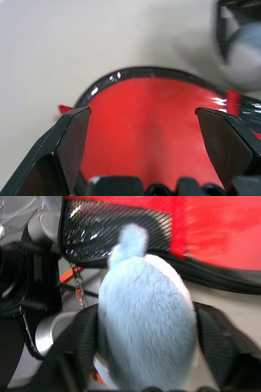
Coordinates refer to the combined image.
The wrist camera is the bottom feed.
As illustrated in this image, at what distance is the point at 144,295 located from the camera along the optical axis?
0.258 ft

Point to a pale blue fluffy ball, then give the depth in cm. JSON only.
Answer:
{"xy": [146, 330], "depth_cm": 7.5}

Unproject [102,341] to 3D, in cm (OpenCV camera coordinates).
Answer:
(-1.4, 2.5, 8.4)

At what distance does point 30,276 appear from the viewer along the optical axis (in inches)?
10.60

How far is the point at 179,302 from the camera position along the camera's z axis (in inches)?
3.11

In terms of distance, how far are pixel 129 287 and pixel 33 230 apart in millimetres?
339

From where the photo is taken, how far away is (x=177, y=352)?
0.245ft

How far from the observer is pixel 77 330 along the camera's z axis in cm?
7.1

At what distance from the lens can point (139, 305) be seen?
0.08 m

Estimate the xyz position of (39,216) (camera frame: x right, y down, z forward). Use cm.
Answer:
(-18.1, -15.7, 32.5)

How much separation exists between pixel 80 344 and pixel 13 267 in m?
0.25

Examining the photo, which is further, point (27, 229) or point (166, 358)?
point (27, 229)

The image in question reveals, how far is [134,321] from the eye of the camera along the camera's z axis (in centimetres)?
7.7

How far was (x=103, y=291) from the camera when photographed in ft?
0.29

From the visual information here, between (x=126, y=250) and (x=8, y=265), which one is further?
(x=8, y=265)

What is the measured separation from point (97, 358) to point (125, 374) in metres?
0.02

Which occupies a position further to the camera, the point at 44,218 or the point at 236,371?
the point at 44,218

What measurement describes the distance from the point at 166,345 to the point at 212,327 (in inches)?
0.88
